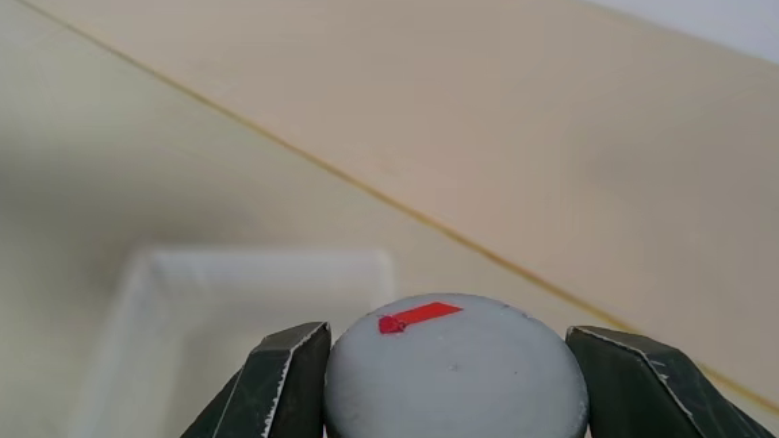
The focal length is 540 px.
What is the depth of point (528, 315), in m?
0.106
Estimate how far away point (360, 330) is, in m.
0.101
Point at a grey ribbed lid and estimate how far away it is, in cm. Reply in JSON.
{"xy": [457, 404], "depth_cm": 8.7}
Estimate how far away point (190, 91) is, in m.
0.373
